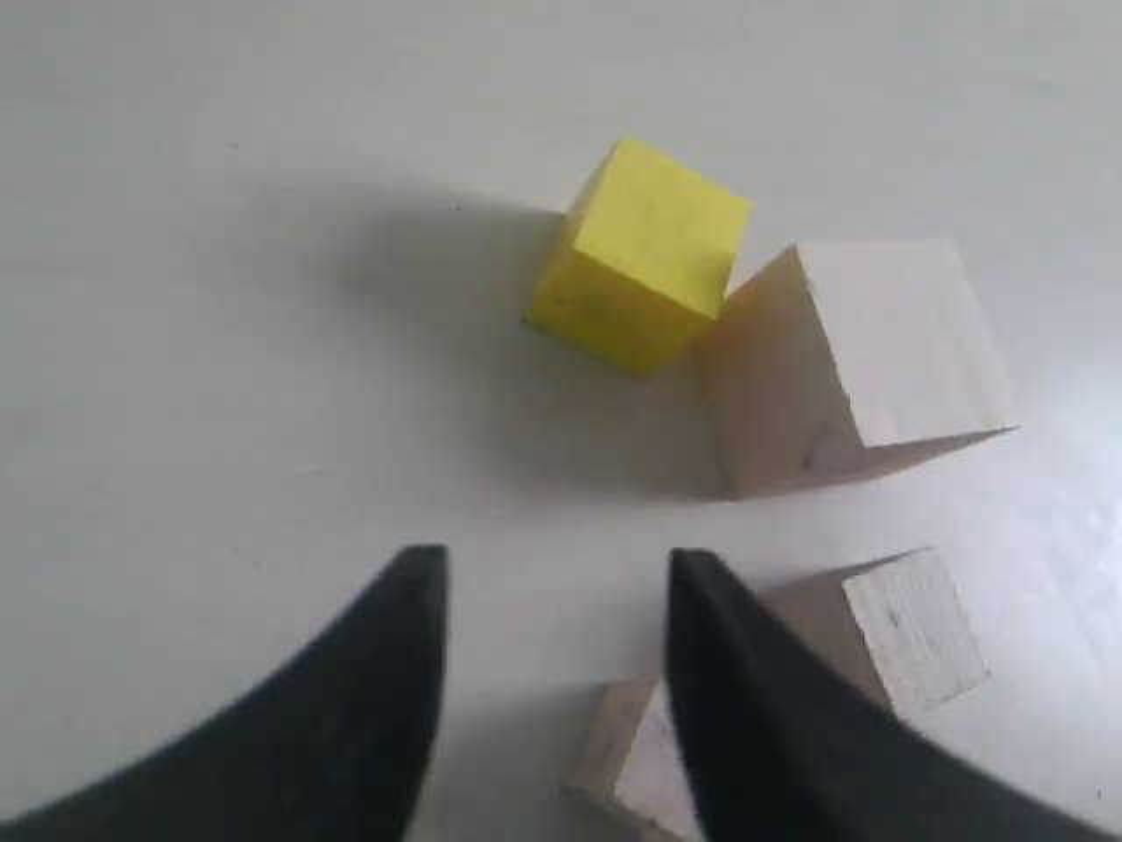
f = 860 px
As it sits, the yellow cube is 61 mm tall.
